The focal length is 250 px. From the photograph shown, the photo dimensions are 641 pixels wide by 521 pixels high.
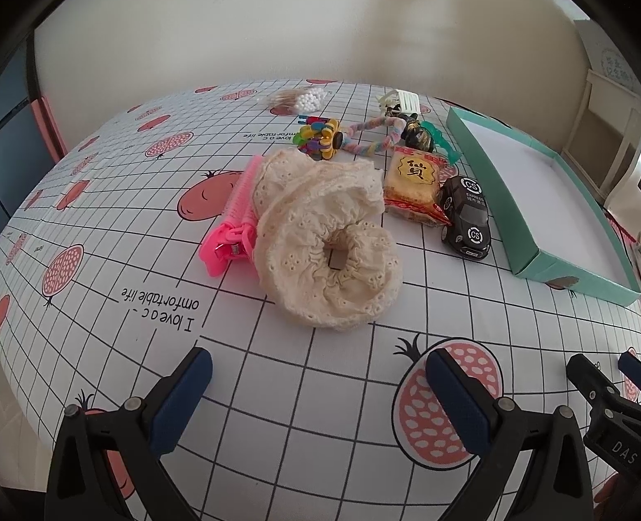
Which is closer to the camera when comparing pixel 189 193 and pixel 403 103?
pixel 189 193

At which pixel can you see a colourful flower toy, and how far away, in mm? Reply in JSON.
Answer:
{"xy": [319, 137], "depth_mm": 203}

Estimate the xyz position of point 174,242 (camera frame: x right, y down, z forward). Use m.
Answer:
(-0.108, -0.015, 0.165)

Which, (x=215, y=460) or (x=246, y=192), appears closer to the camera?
(x=215, y=460)

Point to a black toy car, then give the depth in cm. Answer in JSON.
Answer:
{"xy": [467, 217], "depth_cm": 14.6}

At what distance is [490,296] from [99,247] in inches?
12.50

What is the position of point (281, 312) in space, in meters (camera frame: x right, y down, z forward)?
(-0.021, 0.028, 0.132)

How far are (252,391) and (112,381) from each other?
9.3 centimetres

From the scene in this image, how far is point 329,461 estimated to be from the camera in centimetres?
8.5

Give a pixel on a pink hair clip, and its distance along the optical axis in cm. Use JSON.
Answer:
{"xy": [232, 225], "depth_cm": 13.7}

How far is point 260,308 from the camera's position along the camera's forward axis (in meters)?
0.133

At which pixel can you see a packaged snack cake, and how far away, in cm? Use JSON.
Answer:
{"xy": [413, 184], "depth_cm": 16.3}

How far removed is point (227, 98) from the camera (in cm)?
41.1

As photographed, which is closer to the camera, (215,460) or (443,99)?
(215,460)

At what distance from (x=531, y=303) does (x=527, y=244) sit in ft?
0.144

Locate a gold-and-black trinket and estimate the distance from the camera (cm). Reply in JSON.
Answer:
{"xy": [418, 133], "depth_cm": 21.3}

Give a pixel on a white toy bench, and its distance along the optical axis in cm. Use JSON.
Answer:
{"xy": [405, 103], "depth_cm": 25.3}

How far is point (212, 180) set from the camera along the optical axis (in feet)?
0.701

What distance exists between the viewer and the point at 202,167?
0.232 m

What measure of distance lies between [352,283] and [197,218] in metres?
0.135

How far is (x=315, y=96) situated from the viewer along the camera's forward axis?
0.292 meters

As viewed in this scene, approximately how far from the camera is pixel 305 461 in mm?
85

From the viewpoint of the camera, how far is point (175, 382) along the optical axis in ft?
0.245
